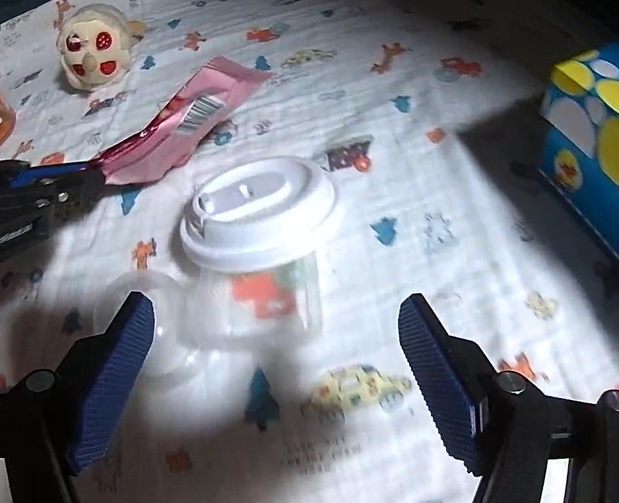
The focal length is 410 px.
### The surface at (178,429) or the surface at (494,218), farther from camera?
surface at (494,218)

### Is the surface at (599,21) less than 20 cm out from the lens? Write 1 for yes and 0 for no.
0

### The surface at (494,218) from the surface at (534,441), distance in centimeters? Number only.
18.1

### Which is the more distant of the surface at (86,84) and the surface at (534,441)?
surface at (86,84)

